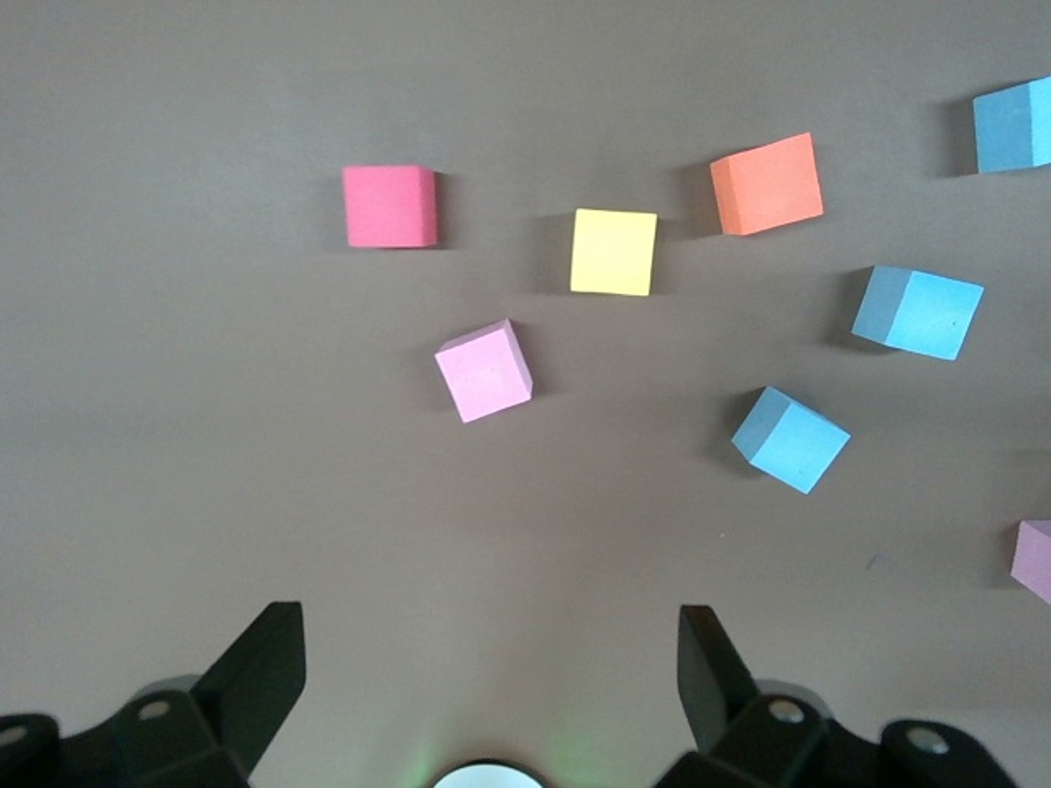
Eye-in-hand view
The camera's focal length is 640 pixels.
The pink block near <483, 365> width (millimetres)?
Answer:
Approx. 64 mm
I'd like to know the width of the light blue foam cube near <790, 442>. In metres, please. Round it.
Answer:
Approx. 0.08 m
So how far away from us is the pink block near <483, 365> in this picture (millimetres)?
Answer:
Approx. 518 mm
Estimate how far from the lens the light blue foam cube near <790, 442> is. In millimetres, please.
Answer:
Approx. 526 mm
